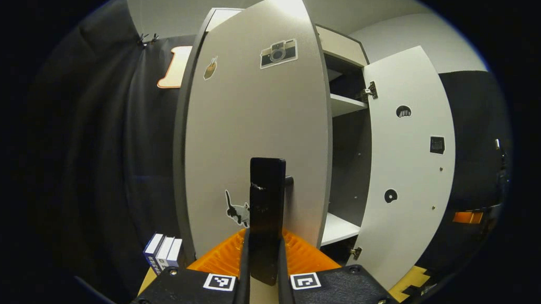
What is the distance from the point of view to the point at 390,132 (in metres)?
0.345

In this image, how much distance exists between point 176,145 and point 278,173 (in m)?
0.224

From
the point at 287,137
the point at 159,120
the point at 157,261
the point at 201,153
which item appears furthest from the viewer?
the point at 159,120

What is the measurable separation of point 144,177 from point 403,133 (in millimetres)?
926

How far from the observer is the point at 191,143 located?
0.246 m

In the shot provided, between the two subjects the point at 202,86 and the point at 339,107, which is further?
the point at 339,107

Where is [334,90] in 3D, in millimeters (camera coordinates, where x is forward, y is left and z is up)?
(584, -252, 273)

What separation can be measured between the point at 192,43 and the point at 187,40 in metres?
0.044

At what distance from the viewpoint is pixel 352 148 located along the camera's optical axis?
507 mm

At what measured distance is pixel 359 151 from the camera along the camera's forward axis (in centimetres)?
47.3

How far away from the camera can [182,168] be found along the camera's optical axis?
25.6 cm

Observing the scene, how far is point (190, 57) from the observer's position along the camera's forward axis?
26.3 cm

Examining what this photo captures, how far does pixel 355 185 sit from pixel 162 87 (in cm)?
90.3

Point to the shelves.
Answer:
[343, 104]

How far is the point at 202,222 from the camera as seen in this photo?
229mm

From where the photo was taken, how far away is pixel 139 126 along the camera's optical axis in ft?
1.857

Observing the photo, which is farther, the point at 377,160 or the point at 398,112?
the point at 377,160

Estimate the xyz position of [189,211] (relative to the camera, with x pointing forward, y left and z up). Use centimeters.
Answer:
(25.5, 14.3, -11.9)
